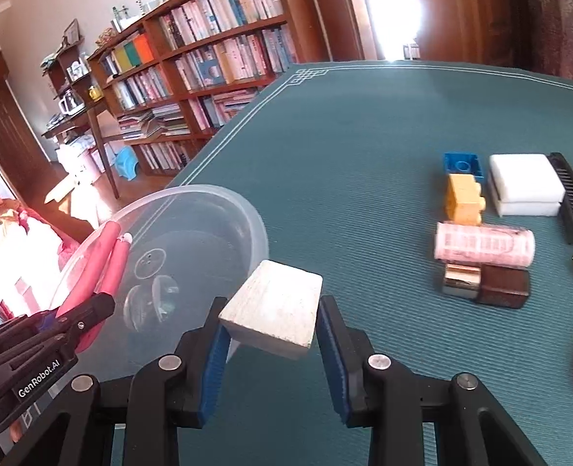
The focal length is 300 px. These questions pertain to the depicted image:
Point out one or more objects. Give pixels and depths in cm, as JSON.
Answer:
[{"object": "white block", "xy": [276, 315], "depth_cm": 10.0}]

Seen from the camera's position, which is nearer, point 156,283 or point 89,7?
point 156,283

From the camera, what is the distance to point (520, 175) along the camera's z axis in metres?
0.172

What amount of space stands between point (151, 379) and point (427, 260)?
18.0 cm

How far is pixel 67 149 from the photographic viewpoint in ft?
7.496

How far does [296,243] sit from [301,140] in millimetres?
158

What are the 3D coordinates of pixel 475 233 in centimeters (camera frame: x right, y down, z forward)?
(11.9, 0.1, 16.1)

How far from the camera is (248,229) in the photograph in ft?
0.692

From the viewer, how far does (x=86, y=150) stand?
235.3cm

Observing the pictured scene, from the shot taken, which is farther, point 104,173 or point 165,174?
point 104,173

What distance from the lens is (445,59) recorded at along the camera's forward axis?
0.468 meters

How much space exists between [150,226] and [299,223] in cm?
15.5

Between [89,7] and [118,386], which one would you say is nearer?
[118,386]

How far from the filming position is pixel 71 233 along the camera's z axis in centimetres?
187.6

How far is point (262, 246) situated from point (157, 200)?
0.486 ft

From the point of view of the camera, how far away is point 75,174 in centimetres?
248.0

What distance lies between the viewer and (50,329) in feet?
0.422

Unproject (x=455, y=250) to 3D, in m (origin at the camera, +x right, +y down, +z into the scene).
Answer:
(0.105, 0.011, 0.164)
